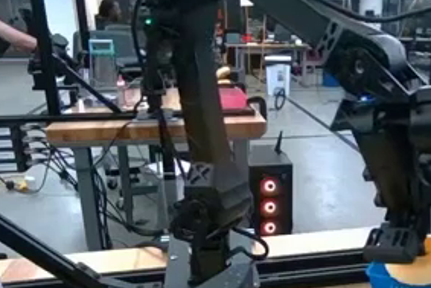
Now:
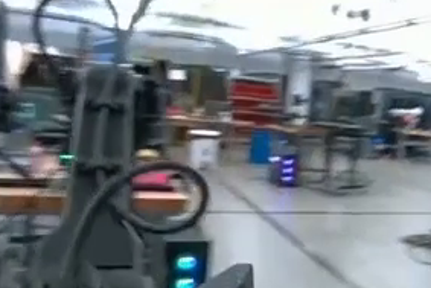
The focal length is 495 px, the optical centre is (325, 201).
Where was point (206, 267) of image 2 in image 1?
[291, 189]
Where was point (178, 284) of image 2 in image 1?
[266, 206]
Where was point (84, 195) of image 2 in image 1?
moved
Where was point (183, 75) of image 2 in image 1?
[252, 0]
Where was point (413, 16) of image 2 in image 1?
out of view
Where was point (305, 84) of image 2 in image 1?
out of view
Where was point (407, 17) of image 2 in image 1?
out of view
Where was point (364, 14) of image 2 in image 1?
out of view
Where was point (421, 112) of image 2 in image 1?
out of view
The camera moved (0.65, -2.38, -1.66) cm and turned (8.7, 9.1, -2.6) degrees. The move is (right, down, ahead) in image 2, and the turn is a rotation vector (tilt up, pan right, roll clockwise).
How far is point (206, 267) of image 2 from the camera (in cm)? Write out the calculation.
In image 1: (291, 189)
Lens distortion: small
Corrected for the turn = (291, 189) rotated by (-8.7, -9.1, 2.6) degrees = (209, 262)
Parallax in y = 262 - 267 = -5 px, too small to triangulate
Depth ≈ 263.5 cm
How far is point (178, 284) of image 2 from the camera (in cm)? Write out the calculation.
In image 1: (266, 206)
Lens distortion: small
Corrected for the turn = (266, 206) rotated by (-8.7, -9.1, 2.6) degrees = (181, 279)
Parallax in y = 279 - 284 = -5 px, too small to triangulate
Depth ≈ 256.8 cm
